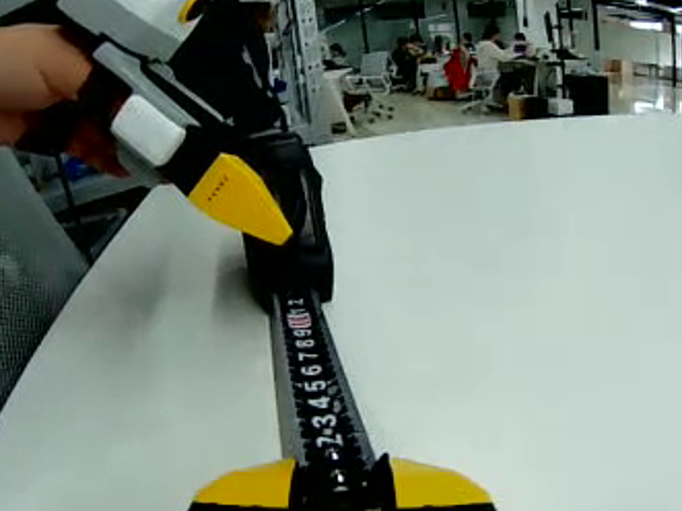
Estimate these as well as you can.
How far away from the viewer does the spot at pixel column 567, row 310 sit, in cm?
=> Roughly 19.4 cm.
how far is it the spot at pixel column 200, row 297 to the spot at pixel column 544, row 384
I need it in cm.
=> Roughly 19.5 cm.
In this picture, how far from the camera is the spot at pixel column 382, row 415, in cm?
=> Roughly 15.5 cm.
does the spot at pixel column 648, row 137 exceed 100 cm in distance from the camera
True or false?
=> False.
